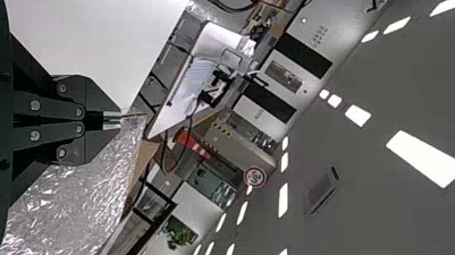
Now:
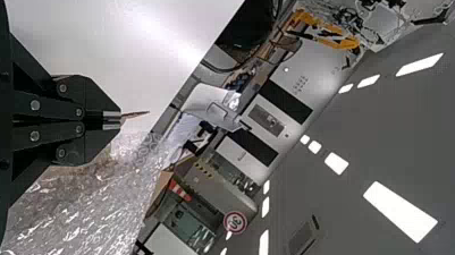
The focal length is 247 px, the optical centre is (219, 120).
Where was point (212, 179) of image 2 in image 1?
[231, 137]
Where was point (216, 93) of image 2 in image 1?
[228, 38]
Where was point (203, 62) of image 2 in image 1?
[213, 0]
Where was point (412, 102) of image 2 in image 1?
[448, 43]
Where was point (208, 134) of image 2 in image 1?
[222, 83]
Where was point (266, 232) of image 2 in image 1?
[285, 185]
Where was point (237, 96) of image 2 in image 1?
[252, 45]
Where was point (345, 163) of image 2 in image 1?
[367, 115]
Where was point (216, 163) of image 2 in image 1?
[233, 123]
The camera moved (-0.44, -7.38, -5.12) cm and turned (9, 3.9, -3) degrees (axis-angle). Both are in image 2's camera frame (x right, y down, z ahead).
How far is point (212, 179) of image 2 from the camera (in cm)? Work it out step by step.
Match in image 1: (231, 137)
Lens distortion: small
Corrected for the turn = (231, 137) rotated by (-9, -3.9, 3) degrees = (212, 177)
Disparity in y = 177 - 179 = -2 px, too small to triangulate
Depth ≈ 827.1 cm
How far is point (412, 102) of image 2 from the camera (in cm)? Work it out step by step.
Match in image 1: (448, 43)
Lens distortion: small
Corrected for the turn = (448, 43) rotated by (-9, -3.9, 3) degrees = (415, 97)
Disparity in y = 97 - 102 = -5 px, too small to triangulate
Depth ≈ 395.4 cm
